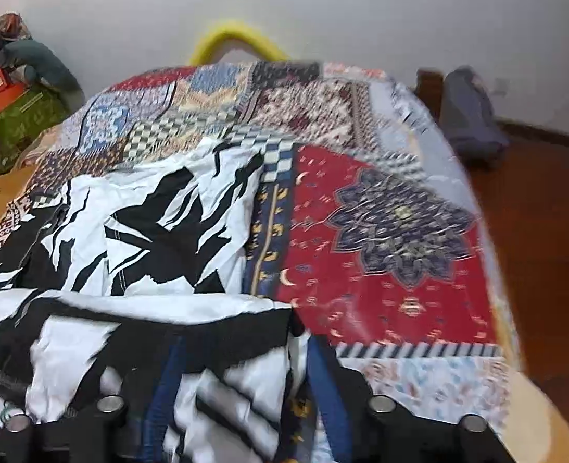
**Which is further into the scene, point <95, 87> or the grey bag at <471, 112>?**
Point <95, 87>

**Which is further into the scene, the quilt at <383, 243> or point <374, 52>?**
Point <374, 52>

**Which is further into the scene, point <234, 222> or point <374, 2>?**
Point <374, 2>

**Which is further into the scene, point <306, 167> or point <81, 86>?**
Point <81, 86>

**Given 1.1 m, is point <133, 95> nearer the camera than that?**
Yes

**What distance separates the quilt at <383, 243> from the grey bag at <471, 112>?**
1.213 m

